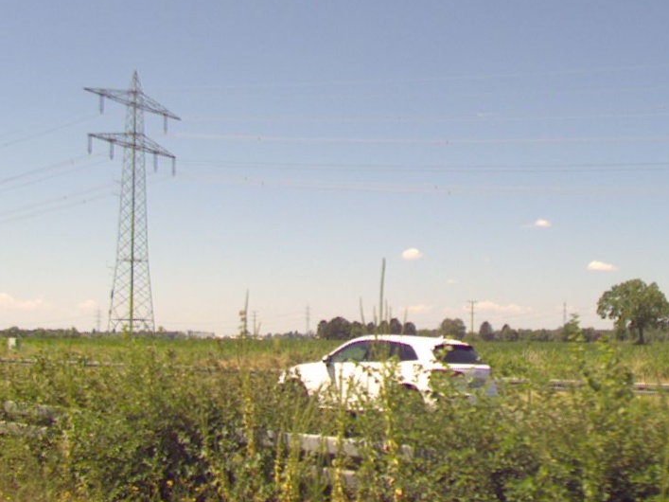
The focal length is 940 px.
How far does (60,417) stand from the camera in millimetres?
7964

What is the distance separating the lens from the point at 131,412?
23.3 feet

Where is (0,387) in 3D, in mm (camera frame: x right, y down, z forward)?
(-3253, 1314, 9330)

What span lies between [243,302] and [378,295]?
128 cm

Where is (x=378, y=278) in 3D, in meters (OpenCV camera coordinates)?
(0.26, 0.16, 5.28)

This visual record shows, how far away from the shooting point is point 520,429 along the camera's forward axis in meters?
4.84

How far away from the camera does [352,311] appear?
5300 millimetres

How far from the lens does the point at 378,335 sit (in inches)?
219

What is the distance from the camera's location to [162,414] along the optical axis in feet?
22.7

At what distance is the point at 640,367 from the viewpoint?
4.67 meters

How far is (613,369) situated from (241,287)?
8.08ft

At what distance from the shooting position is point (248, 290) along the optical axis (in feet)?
20.6

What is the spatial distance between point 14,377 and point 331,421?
400 cm

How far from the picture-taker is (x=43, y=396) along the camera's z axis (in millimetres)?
8260

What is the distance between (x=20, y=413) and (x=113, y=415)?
1.34 m

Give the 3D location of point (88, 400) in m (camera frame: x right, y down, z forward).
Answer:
(-2.03, 1.21, 7.88)

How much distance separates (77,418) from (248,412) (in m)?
1.83

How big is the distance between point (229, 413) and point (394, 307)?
1871 millimetres
